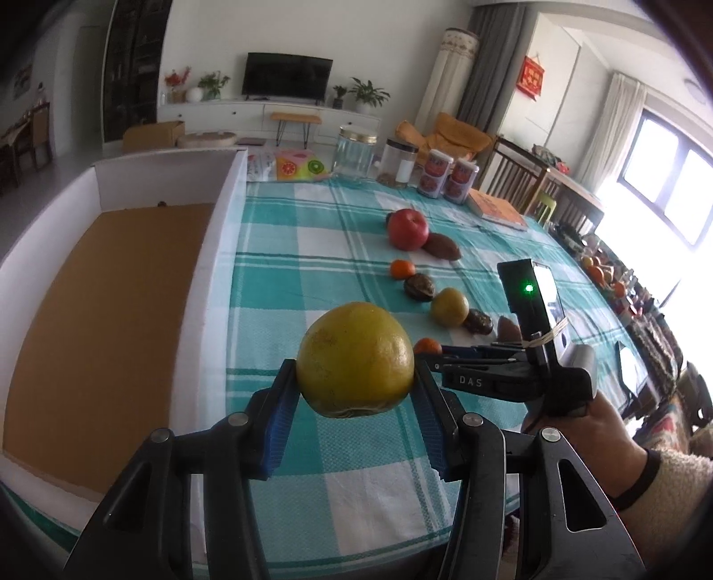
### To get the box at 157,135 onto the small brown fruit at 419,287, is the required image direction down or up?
down

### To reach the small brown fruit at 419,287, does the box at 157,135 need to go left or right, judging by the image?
right

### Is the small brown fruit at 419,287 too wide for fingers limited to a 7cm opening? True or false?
False.

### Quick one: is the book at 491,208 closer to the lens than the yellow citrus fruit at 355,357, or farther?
farther

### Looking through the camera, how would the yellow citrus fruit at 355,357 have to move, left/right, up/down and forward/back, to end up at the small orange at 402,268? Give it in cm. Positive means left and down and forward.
(-6.5, -5.8, +26.6)

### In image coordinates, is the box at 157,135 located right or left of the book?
left

